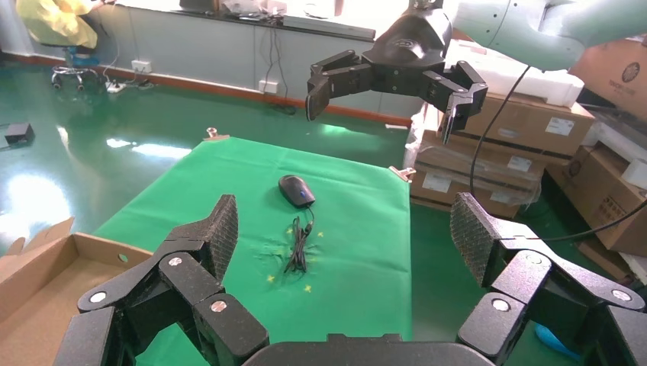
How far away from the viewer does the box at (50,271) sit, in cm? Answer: Close to 50.0 cm.
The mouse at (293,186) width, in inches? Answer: Close to 2.1 in.
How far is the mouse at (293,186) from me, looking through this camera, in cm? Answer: I'd say 72.4 cm.
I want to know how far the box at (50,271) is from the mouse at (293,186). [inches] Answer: Straight line: 17.1 in.
